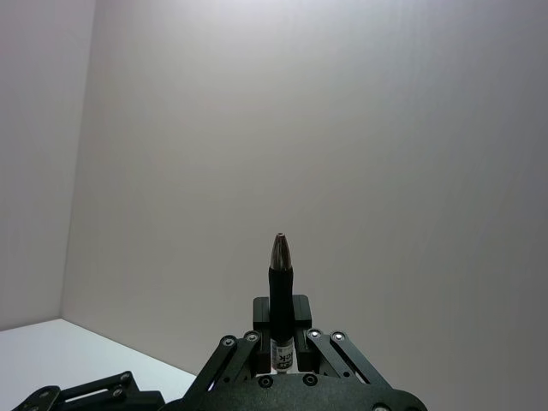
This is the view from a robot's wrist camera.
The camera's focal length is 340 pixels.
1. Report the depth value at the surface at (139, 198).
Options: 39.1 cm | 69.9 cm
69.9 cm
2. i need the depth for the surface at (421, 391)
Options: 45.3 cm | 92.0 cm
45.3 cm
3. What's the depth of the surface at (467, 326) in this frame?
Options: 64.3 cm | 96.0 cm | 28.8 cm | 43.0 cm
43.0 cm
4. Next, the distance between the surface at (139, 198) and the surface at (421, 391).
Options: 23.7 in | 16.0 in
23.7 in
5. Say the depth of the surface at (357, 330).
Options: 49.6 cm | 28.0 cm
49.6 cm
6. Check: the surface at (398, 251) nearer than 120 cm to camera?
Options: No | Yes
Yes
